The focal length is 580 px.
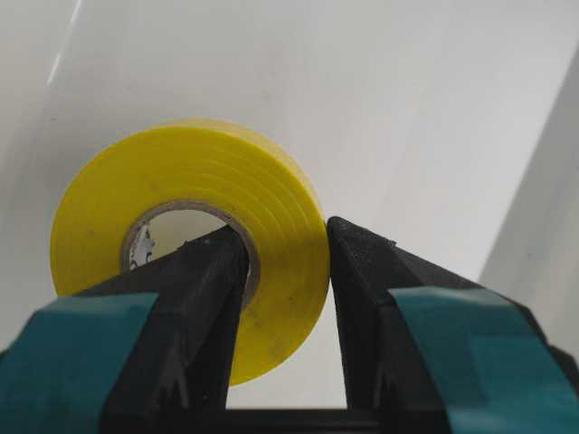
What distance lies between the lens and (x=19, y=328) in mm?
197

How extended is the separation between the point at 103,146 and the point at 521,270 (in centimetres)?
14.9

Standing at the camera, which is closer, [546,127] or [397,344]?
[397,344]

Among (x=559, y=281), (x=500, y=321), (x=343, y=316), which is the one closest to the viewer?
(x=500, y=321)

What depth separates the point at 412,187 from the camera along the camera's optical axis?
19.6 centimetres

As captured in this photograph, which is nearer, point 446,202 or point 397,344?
point 397,344

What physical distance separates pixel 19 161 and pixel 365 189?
0.116 meters

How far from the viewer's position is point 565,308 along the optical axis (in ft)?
0.599

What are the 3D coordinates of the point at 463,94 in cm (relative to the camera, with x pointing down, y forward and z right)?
(-4.0, 19.3, 6.1)

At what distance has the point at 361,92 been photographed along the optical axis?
19.2 centimetres

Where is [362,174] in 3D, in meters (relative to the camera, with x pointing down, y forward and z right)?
(-0.013, 0.195, 0.028)

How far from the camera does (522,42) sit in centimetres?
19.1

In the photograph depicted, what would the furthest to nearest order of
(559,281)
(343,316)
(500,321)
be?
1. (559,281)
2. (343,316)
3. (500,321)

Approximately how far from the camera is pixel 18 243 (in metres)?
0.194

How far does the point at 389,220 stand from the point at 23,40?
132mm

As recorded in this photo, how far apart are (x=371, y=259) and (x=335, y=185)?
0.243 ft

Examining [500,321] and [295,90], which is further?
[295,90]

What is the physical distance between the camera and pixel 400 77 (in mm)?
192

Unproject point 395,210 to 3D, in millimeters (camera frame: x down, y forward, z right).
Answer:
(-1, 196, 39)

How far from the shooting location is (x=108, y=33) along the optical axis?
0.618 feet

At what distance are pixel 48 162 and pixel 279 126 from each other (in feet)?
0.256

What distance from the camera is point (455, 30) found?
0.626 ft

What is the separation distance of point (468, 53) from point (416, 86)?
0.020 m
